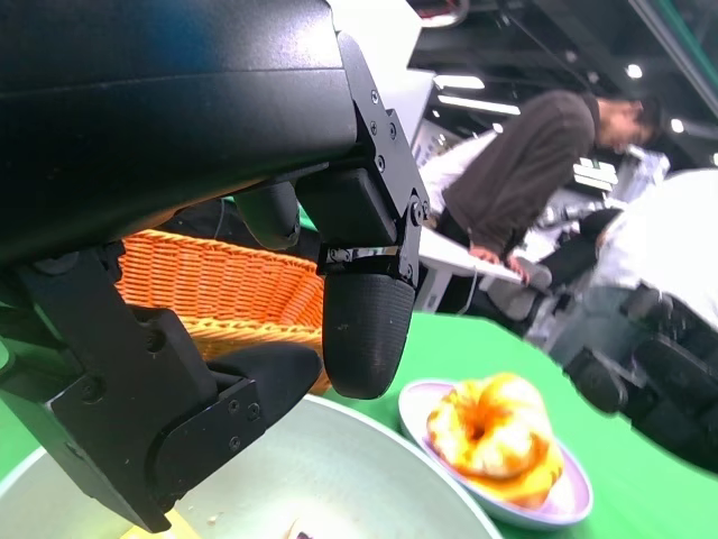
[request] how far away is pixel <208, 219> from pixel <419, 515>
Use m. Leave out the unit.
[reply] 0.8
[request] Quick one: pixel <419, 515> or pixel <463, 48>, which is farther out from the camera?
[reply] pixel <463, 48>
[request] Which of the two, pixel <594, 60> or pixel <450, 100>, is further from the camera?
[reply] pixel <450, 100>
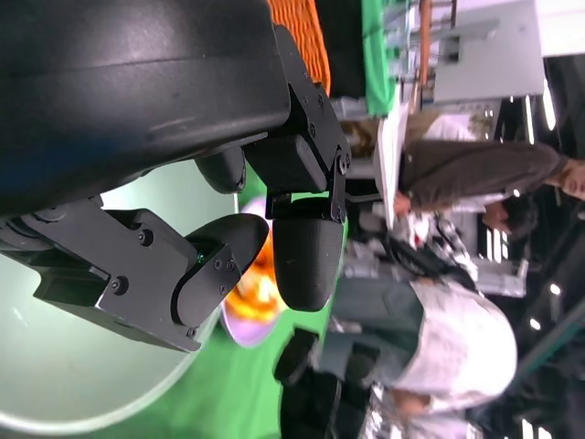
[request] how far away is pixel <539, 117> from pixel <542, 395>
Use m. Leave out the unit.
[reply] 3.7
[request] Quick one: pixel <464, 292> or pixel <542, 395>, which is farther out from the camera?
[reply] pixel <542, 395>
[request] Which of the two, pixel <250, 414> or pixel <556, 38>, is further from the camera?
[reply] pixel <556, 38>
